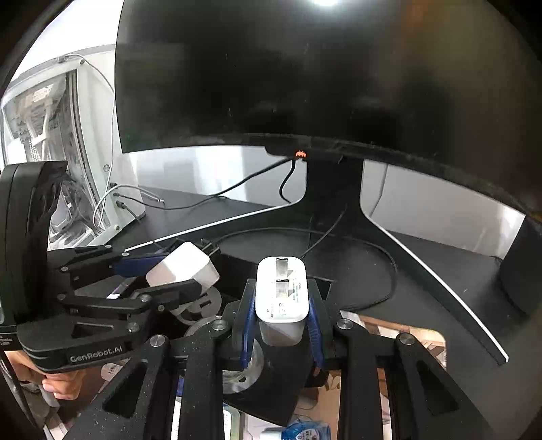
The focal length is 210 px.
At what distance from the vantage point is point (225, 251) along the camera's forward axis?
1.016 ft

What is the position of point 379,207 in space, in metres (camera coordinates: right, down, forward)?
(0.234, -0.064, 0.453)

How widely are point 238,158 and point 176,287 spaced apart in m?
0.509

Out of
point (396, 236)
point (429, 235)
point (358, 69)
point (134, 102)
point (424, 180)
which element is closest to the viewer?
point (358, 69)

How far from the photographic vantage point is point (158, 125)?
0.630 ft

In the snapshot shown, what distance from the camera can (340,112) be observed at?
0.124 metres

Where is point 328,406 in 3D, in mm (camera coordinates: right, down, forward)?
(41, 150, 132)

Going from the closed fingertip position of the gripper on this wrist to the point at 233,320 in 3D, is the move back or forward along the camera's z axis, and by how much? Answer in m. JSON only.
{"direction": "back", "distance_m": 0.047}

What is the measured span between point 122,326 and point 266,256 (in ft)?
0.763

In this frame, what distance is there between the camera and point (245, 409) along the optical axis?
0.086m

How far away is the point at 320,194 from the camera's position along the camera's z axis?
1.058ft

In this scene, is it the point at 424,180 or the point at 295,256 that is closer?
the point at 295,256

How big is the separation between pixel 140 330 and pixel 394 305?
10.03 inches

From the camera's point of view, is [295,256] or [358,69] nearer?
[358,69]

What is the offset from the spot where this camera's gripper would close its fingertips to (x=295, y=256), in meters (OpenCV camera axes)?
(0.020, -0.005, 0.169)

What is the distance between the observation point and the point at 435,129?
0.099 meters

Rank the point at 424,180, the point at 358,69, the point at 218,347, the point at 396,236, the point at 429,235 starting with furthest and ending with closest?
the point at 429,235 > the point at 424,180 > the point at 396,236 > the point at 358,69 > the point at 218,347

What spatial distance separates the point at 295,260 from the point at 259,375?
91 millimetres

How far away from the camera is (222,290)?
0.232m

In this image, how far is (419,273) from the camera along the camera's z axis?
9.36 inches

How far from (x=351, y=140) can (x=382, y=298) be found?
189 millimetres

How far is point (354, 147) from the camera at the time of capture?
134mm

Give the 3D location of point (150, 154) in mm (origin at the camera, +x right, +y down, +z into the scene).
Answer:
(-552, -339, 708)

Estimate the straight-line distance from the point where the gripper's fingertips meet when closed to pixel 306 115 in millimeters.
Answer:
126

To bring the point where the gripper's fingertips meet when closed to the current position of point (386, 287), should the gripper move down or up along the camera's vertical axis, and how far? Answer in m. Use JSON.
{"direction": "down", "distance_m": 0.032}

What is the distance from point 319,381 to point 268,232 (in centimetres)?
24.6

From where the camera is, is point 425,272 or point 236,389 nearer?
point 236,389
